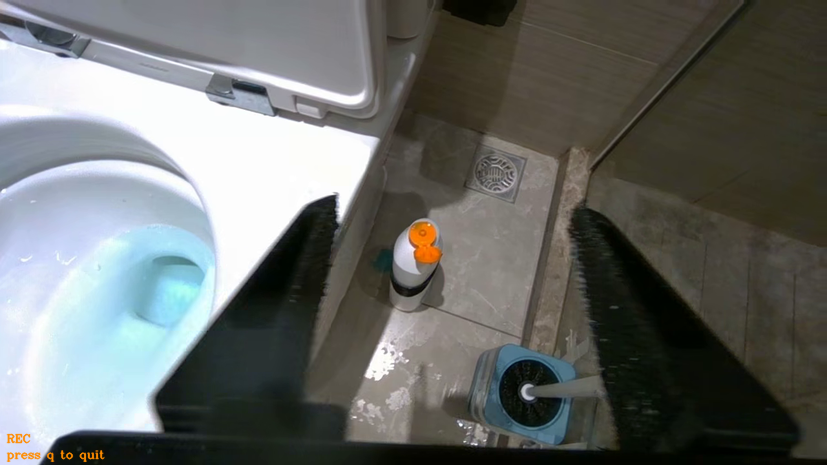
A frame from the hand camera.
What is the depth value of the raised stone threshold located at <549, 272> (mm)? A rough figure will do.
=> 702 mm
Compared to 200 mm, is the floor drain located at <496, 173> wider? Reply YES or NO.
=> NO
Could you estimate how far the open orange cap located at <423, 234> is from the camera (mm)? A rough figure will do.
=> 474 mm
